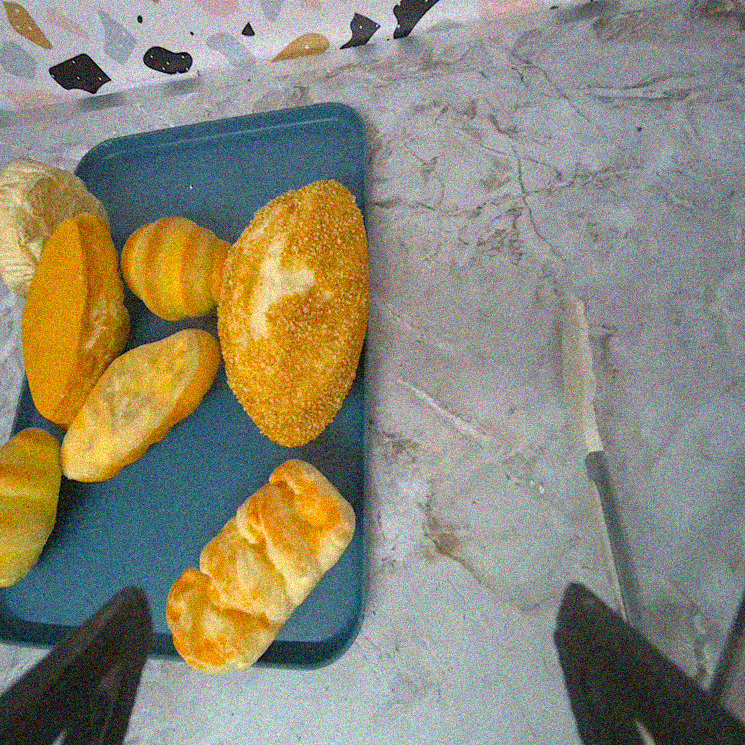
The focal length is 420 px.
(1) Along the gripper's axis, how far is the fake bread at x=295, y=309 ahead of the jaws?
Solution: About 16.7 cm.
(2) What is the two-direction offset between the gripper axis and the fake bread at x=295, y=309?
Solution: 3.0 cm left and 0.8 cm up.
